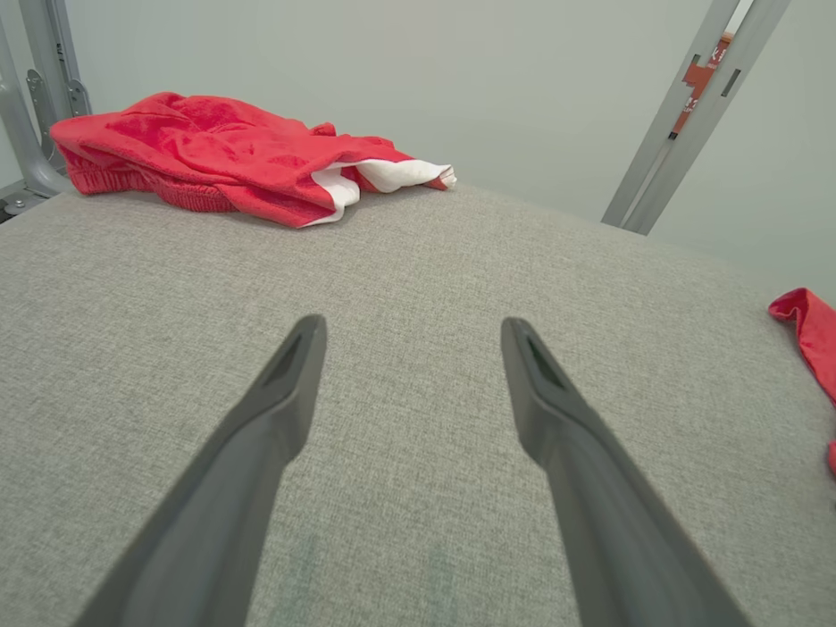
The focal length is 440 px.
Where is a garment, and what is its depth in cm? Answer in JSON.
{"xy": [204, 150], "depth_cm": 32.0}
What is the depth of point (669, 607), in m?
0.050
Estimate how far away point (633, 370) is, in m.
0.242
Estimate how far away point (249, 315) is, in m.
0.227
